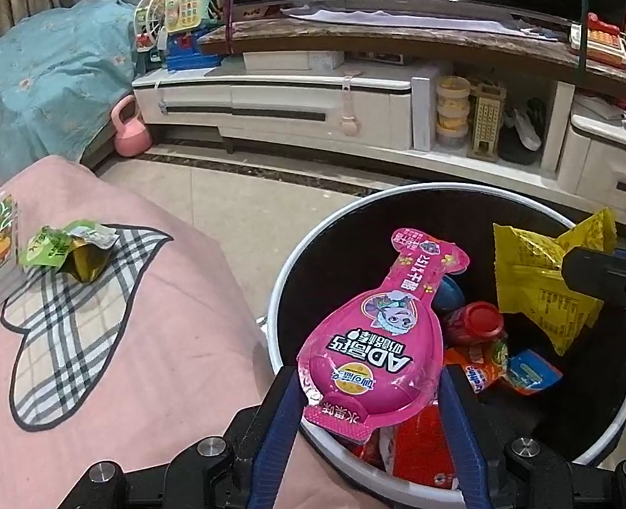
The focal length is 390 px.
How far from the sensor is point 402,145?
1.009m

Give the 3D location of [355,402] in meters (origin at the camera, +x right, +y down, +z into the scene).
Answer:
(0.011, 0.042, 0.103)

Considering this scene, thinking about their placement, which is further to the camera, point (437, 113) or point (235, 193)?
point (235, 193)

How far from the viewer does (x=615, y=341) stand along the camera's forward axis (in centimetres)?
15.8

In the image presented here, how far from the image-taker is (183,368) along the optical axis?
0.210m

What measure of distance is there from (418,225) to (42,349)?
0.303m

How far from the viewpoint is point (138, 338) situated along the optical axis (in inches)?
9.15

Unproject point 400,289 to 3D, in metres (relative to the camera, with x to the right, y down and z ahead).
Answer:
(0.033, 0.013, 0.143)

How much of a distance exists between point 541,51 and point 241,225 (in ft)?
2.979

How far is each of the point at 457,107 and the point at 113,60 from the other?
133.5 centimetres

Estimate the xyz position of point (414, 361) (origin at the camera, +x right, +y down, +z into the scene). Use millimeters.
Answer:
(30, 32, 109)

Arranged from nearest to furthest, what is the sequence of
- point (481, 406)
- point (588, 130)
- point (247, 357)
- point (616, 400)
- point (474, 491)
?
point (474, 491) < point (481, 406) < point (616, 400) < point (247, 357) < point (588, 130)

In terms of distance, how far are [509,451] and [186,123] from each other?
151.2 cm

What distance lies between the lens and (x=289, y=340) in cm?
19.2

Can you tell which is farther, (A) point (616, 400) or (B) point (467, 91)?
(B) point (467, 91)

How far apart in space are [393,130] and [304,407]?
983 millimetres

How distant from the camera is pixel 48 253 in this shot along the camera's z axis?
0.281 m

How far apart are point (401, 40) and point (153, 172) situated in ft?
3.425

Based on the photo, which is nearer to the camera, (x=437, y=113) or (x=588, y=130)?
(x=588, y=130)

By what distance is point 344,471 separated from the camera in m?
0.145

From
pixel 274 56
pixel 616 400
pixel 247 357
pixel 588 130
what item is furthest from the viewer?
pixel 274 56

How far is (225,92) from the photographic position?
117.8 cm

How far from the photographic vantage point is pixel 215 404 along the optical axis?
0.619ft
